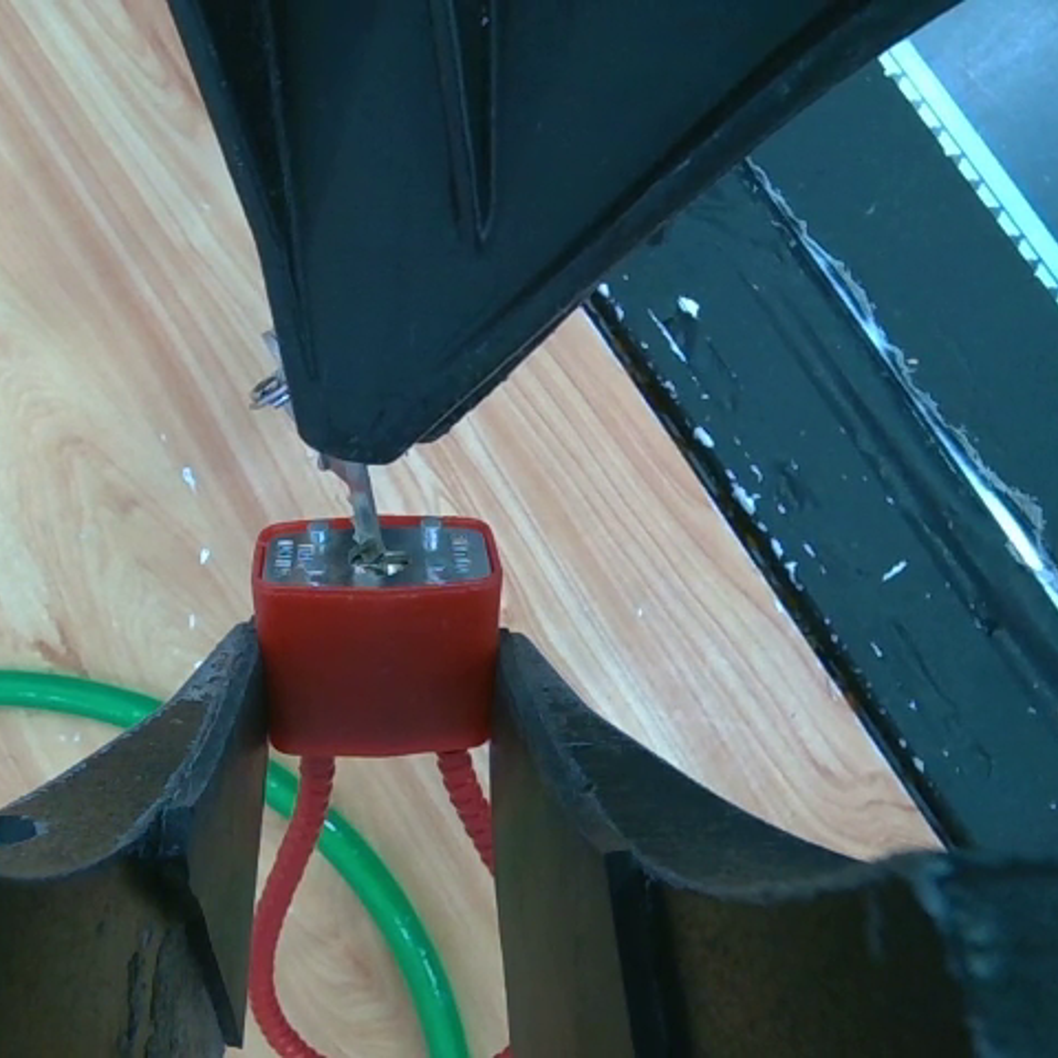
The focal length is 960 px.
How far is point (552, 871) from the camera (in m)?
0.089
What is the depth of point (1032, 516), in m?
0.289
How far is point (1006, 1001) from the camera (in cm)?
3.2
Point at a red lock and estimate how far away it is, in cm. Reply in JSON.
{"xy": [380, 629], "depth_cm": 12.5}
